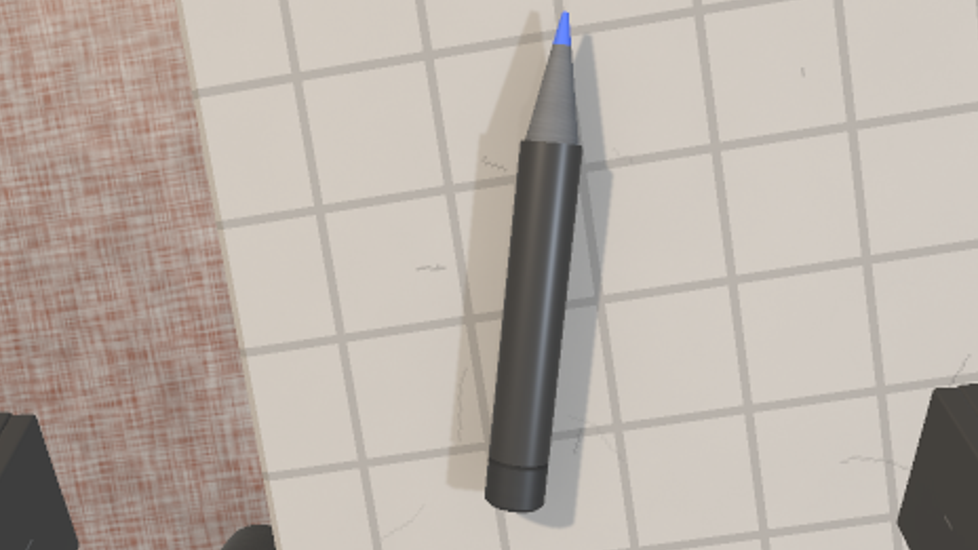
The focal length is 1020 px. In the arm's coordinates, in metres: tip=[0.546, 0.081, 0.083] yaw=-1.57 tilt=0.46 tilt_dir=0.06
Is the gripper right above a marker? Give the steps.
Marker: at (536, 289)
Spot straight below the gripper: (494, 312)
Gap right in the image ≈ 0.009 m
Gap up in the image ≈ 0.006 m
Image right, in the arm's axes = (cos(yaw), sin(yaw)) = (cos(-1.57), sin(-1.57)) = (0.001, -1.000)
Image up, in the arm's axes = (-sin(yaw), cos(yaw)) = (1.000, 0.001)
Move = gap right * image right + gap up * image up = 0.009 * (0.001, -1.000) + 0.006 * (1.000, 0.001) = (0.006, -0.009) m
Target = tip + move = (0.546, 0.081) + (0.006, -0.009) = (0.552, 0.072) m
Length of the move = sqrt(0.006^2 + (-0.009)^2) = 0.011 m
Lined up (within 0.02 m)? 0.011 < 0.02, so yes
